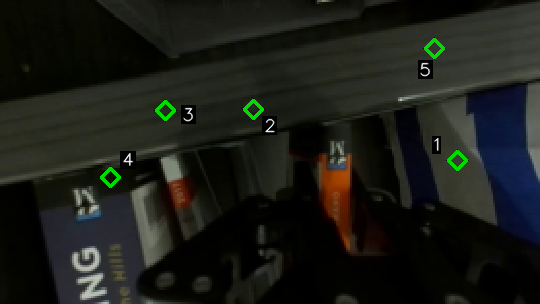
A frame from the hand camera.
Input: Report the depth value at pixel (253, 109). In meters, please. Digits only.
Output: 0.104
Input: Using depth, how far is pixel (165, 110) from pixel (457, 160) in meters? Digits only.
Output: 0.310
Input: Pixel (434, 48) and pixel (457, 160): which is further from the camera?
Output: pixel (457, 160)
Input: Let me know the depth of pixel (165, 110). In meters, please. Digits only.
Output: 0.103
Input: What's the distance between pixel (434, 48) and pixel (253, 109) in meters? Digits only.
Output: 0.066
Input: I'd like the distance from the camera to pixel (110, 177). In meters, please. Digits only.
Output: 0.134
